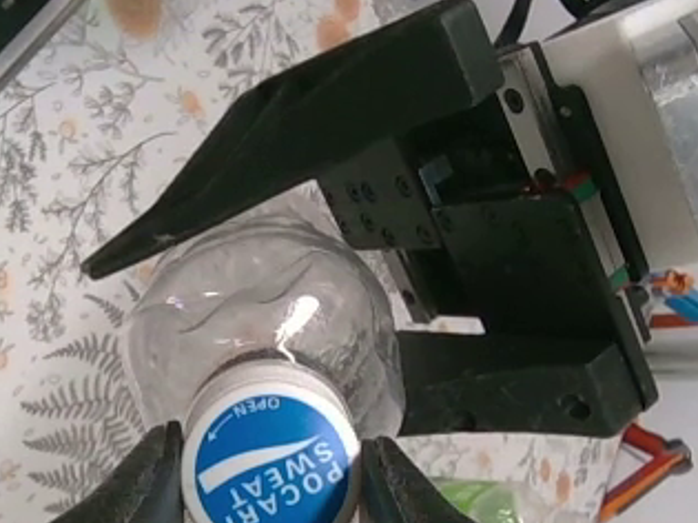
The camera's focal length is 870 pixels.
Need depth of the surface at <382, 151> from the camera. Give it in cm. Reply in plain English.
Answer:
From the viewpoint of this photo, the surface at <382, 151> is 24.3 centimeters away.
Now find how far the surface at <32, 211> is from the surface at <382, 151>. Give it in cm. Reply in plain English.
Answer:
The surface at <382, 151> and the surface at <32, 211> sit about 28.9 centimeters from each other.
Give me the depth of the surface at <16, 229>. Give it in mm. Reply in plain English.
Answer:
The surface at <16, 229> appears at a camera distance of 460 millimeters.
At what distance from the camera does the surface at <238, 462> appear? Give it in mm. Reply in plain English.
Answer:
The surface at <238, 462> appears at a camera distance of 124 millimeters.
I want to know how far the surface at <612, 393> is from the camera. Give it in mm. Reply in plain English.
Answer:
The surface at <612, 393> appears at a camera distance of 210 millimeters.
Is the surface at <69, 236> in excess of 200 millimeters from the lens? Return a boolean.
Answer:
True
